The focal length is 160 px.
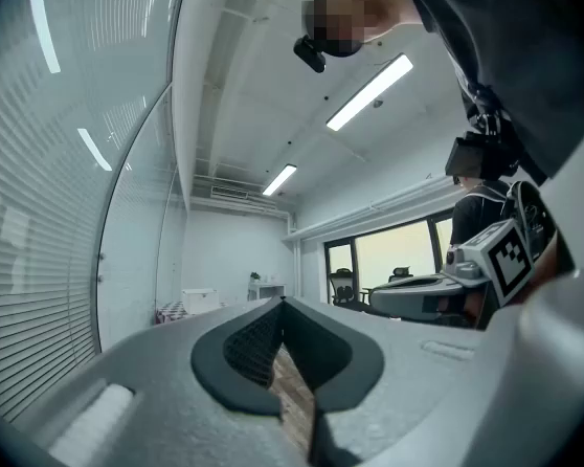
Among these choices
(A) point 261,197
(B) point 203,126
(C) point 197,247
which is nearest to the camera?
(B) point 203,126

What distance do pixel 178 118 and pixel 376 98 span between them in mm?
2241

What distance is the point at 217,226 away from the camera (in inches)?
154.45

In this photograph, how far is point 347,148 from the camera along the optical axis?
2507 millimetres

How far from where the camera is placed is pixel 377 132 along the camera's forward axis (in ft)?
7.71

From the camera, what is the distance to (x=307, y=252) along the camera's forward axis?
178.21 inches

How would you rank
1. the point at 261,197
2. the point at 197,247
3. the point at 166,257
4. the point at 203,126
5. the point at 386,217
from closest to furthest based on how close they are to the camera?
the point at 166,257 < the point at 203,126 < the point at 386,217 < the point at 197,247 < the point at 261,197

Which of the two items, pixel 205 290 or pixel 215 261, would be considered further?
pixel 215 261

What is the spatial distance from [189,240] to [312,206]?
328.9 centimetres

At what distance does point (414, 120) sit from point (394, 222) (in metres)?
1.87

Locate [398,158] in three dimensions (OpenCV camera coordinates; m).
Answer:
(1.862, -1.274, 2.285)

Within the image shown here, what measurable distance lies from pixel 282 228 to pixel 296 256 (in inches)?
38.56

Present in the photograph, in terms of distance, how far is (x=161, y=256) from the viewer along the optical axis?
4.911 ft

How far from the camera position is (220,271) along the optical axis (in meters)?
3.79

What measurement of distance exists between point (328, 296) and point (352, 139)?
12.331 ft

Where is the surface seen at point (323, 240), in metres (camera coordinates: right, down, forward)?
(0.834, 0.182, 4.092)

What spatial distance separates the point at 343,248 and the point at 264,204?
2.40 meters

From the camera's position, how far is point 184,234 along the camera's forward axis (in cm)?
336.0

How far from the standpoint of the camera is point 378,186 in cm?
264.8

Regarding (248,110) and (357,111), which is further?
(248,110)

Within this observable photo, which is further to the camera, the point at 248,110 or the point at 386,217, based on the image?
the point at 386,217

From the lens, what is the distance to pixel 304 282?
4.49m

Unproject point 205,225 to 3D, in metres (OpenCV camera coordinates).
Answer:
(-2.233, -0.183, 3.764)
